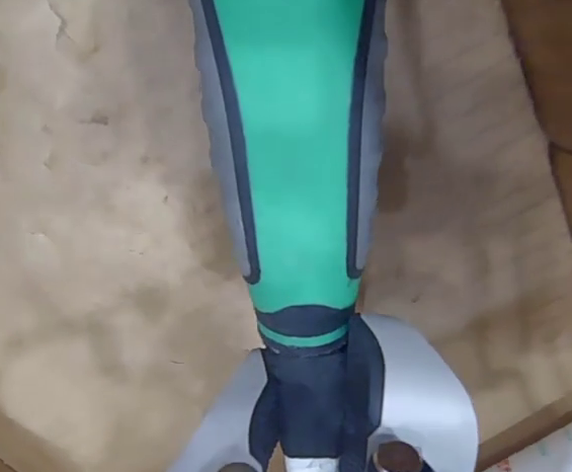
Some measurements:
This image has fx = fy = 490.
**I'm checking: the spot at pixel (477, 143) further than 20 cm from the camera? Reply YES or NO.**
NO

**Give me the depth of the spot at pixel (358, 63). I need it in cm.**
~7.7 cm

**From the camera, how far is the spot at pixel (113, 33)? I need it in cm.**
~13.6 cm

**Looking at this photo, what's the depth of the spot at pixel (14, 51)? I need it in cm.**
~13.9 cm

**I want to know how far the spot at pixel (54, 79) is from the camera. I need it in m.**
~0.141 m

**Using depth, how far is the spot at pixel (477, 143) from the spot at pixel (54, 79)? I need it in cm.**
~11.5 cm

